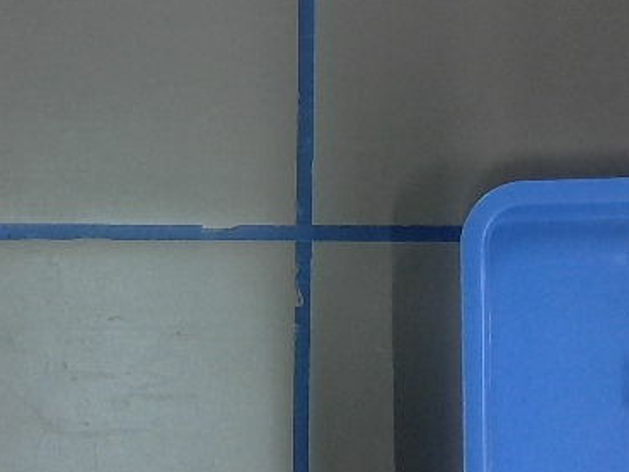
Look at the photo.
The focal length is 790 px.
### Estimate the camera's range to the spot at <239, 471>. (in cm) Reply in plain English.
Roughly 50.2 centimeters.

### Estimate the camera's range to the spot at <145, 80>. (in cm) Reply in plain English.
Roughly 48.6 centimeters.

### Estimate the camera's range to the spot at <391, 285>. (in cm) Reply in plain English.
Roughly 50.4 centimeters.

### Estimate the camera's range to the spot at <607, 125>. (in cm) Reply in plain English.
Roughly 50.9 centimeters.

### Estimate the camera's range to the spot at <553, 389>. (in cm) Reply in plain English.
Roughly 51.3 centimeters.

### Estimate the camera's range to the spot at <273, 86>. (in cm) Reply in plain English.
Roughly 49.2 centimeters.

